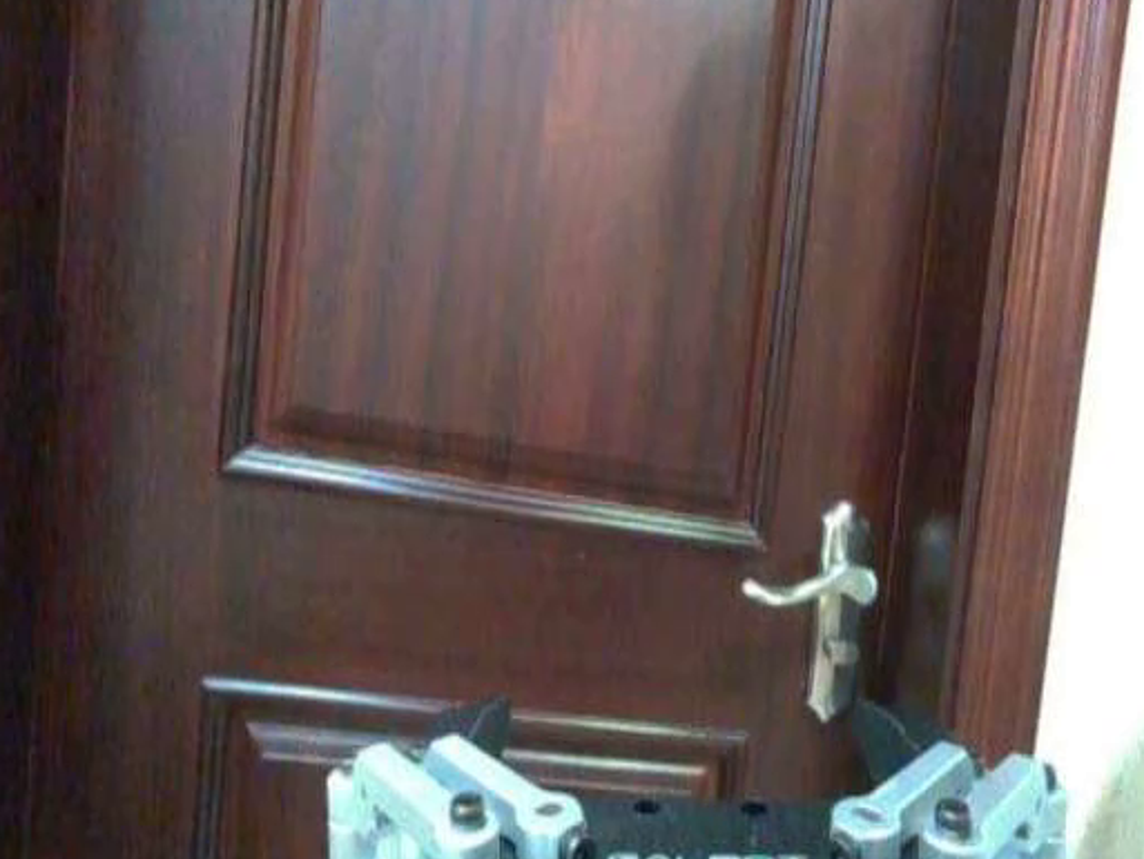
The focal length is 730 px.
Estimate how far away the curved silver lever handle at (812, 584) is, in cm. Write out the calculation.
Actual size ≈ 11.7 cm
Opposite edges: (743, 584), (877, 584)
Size in the image = 877 − 743 = 134 px
Distance = focal length × actual size ÷ size in the image = 730 × 11.7 ÷ 134 = 63.7 cm
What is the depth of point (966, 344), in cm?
59.2
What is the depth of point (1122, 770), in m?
0.614
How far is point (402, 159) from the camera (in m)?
0.583
